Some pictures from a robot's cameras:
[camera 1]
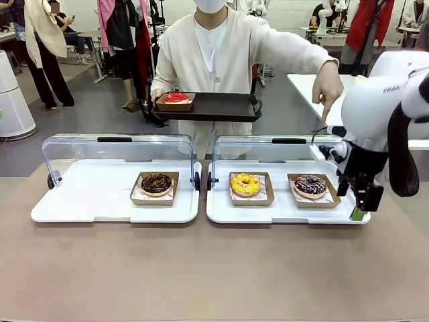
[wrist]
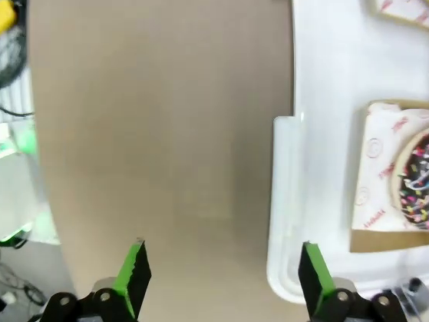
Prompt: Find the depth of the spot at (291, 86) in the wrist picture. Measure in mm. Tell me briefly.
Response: About 220mm.

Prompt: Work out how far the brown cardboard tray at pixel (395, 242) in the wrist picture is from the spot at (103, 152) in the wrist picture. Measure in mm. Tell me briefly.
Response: About 298mm apart.

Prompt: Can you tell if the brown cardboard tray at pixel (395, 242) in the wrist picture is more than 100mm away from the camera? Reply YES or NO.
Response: YES

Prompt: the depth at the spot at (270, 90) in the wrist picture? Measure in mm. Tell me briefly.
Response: Depth: 223mm.

